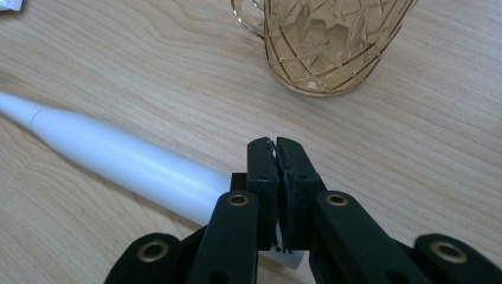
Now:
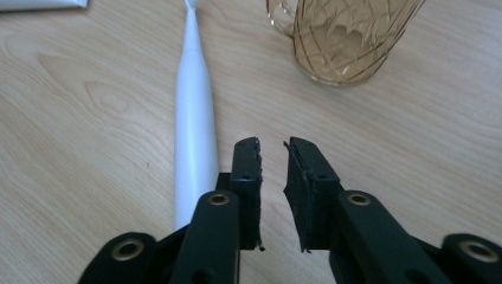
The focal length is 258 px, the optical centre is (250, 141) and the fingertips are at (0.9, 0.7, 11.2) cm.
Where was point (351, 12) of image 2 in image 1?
[330, 4]
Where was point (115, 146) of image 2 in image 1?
[44, 187]
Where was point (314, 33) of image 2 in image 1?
[285, 34]
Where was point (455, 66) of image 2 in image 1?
[463, 65]
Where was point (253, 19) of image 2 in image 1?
[220, 17]
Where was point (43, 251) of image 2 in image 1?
out of view
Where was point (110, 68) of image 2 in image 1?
[46, 85]
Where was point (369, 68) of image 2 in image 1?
[359, 74]
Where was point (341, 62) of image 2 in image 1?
[323, 68]
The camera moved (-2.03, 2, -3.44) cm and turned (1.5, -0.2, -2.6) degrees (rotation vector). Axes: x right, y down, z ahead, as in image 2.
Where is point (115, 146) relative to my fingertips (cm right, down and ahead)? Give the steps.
In image 1: (44, 187)
Lens distortion: small
With the camera's turn undone = (44, 187) rotated by (-1.5, 0.2, 2.6) degrees = (43, 184)
Parallax in x = 43 − 115 = -72 px
Pixels from centre = 43 − 250 = -207 px
Depth = (focal length × move right − pixels from centre × move ahead) ÷ parallax = (258 × (-2.03) − (-207) × (-3.44)) ÷ (-72) = (-523.74 − 712.08) ÷ (-72) = -1235.82 ÷ (-72) = 17.2 cm
Right of the camera = (x − centre x) × depth ÷ focal length = (115 − 250) × 17.2 ÷ 258 = -9.0 cm
Down from the camera = (y − centre y) × depth ÷ focal length = (146 − 141) × 17.2 ÷ 258 = 0.3 cm
Offset = (right, down, depth) − fingertips = (-9.0, 0.3, 17.2) − (0.9, 0.7, 11.2) = (-9.9, -0.4, 6.0) cm
Between the fingers? no
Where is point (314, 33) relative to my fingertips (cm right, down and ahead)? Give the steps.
In image 1: (285, 34)
Lens distortion: small
With the camera's turn undone = (285, 34) rotated by (-1.5, 0.2, 2.6) degrees = (290, 43)
Parallax in x = 290 − 314 = -24 px
Pixels from centre = 290 − 250 = 40 px
Depth = (focal length × move right − pixels from centre × move ahead) ÷ parallax = (258 × (-2.03) − 40 × (-3.44)) ÷ (-24) = (-523.74 − (-137.6)) ÷ (-24) = -386.14 ÷ (-24) = 16.1 cm
Right of the camera = (x − centre x) × depth ÷ focal length = (314 − 250) × 16.1 ÷ 258 = 4.0 cm
Down from the camera = (y − centre y) × depth ÷ focal length = (33 − 141) × 16.1 ÷ 258 = -6.7 cm
Offset = (right, down, depth) − fingertips = (4.0, -6.7, 16.1) − (0.9, 0.7, 11.2) = (3.1, -7.4, 4.9) cm
Between the fingers? no
